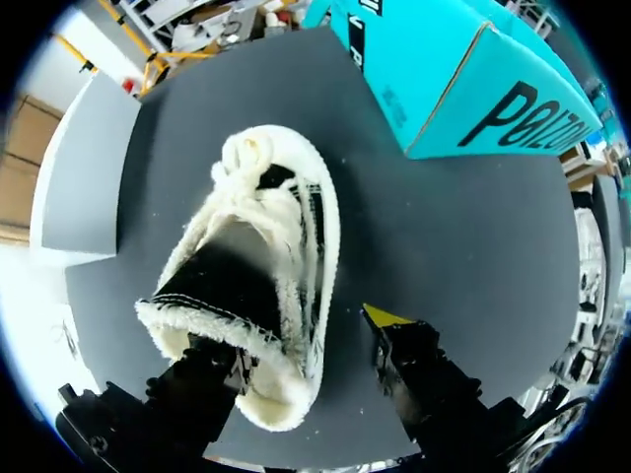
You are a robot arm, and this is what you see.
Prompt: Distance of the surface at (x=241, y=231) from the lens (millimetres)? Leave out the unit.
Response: 102

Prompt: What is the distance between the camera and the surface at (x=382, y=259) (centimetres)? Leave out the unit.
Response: 17.4

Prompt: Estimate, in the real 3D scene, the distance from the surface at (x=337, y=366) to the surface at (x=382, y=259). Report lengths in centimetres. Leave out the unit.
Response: 10.7

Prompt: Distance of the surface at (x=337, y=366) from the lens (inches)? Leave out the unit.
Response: 6.5

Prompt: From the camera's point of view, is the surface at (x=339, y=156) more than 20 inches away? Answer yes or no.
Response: no

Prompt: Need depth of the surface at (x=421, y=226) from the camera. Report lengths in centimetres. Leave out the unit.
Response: 17.3

